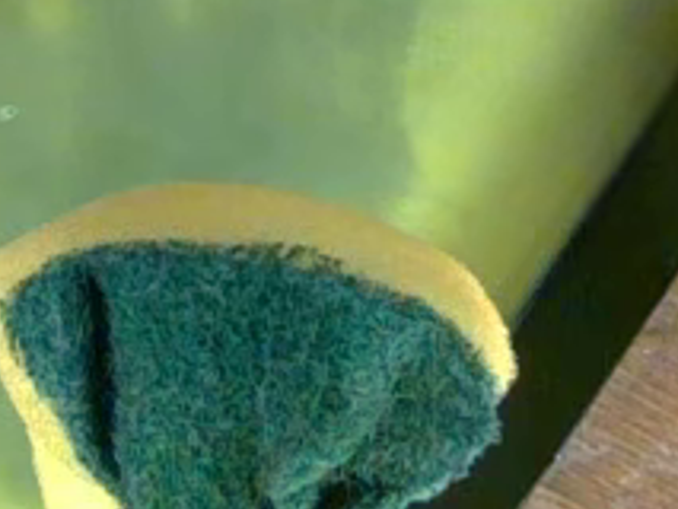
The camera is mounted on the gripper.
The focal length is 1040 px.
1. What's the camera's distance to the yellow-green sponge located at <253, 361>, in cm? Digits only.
9.0
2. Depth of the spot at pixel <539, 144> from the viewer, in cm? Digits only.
26.1
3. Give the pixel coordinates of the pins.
Can't see any pins.
